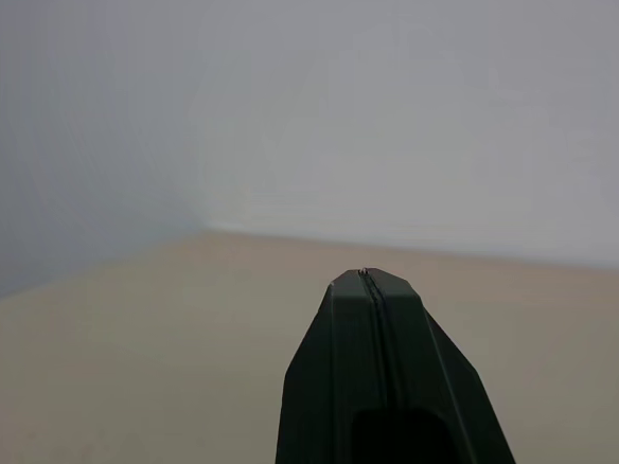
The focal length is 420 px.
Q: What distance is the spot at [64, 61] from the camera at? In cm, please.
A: About 84.9 centimeters from the camera.
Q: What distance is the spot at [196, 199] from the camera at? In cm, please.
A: About 83.6 centimeters from the camera.
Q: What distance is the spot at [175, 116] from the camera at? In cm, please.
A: About 80.7 centimeters from the camera.
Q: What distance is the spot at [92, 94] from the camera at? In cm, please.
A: About 84.7 centimeters from the camera.
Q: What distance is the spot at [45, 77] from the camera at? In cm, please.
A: About 87.0 centimeters from the camera.
